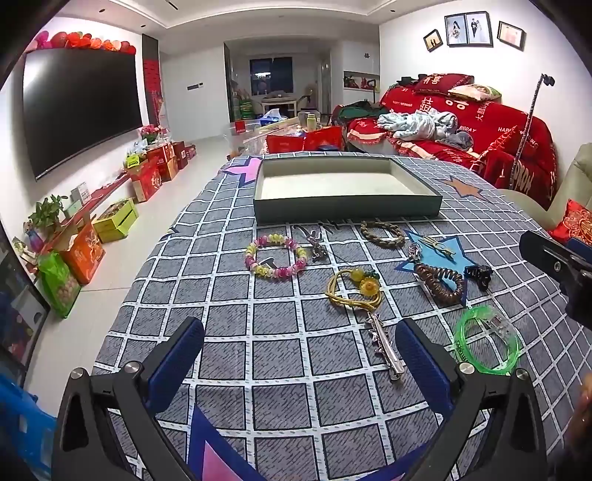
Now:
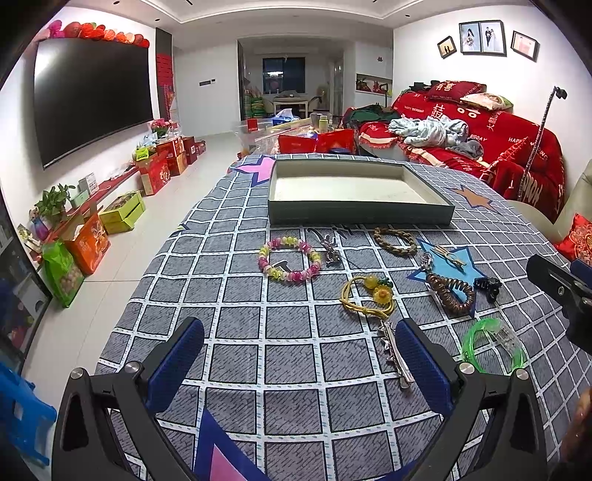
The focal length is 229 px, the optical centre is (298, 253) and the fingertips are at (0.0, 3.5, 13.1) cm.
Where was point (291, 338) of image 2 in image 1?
[277, 334]
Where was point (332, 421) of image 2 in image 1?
[320, 415]
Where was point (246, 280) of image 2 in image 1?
[233, 278]
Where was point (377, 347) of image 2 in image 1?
[365, 339]
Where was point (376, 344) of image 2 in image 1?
[364, 336]
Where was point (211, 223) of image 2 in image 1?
[199, 225]
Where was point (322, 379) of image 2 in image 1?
[310, 373]
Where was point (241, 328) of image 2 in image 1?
[229, 326]
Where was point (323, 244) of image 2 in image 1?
[309, 240]
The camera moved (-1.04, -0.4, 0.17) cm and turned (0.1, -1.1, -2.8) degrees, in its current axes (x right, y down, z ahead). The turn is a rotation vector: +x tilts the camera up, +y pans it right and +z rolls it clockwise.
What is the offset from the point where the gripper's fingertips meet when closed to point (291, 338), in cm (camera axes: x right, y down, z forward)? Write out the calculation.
In image 1: (277, 334)
Lens distortion: small
Without the rotation = (277, 334) rotated by (-0.1, 1.1, 2.8) degrees = (277, 333)
Parallax in x = 277 - 291 = -14 px
Pixels from centre = 277 - 298 = -21 px
Depth = (focal length * move right - pixels from centre * move ahead) / parallax = (229 * (-1.04) - (-21) * 0.17) / (-14) = (-238.16 - (-3.57)) / (-14) = -234.59 / (-14) = 16.8 cm
Right of the camera ~ -0.6 cm
Down from the camera ~ 6.5 cm
Offset = (right, down, depth) - fingertips = (-0.6, 6.5, 16.8) - (0.0, 3.5, 13.1) = (-0.6, 3.0, 3.7) cm
Between the fingers? no
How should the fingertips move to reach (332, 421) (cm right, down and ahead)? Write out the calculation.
In image 1: (320, 415)
Lens distortion: too large to triangulate
Estimated depth ~ 12.2 cm
Right of the camera ~ 2.2 cm
Down from the camera ~ 11.3 cm
Offset = (right, down, depth) - fingertips = (2.2, 11.3, 12.2) - (0.0, 3.5, 13.1) = (2.2, 7.8, -0.9) cm
Between the fingers? no
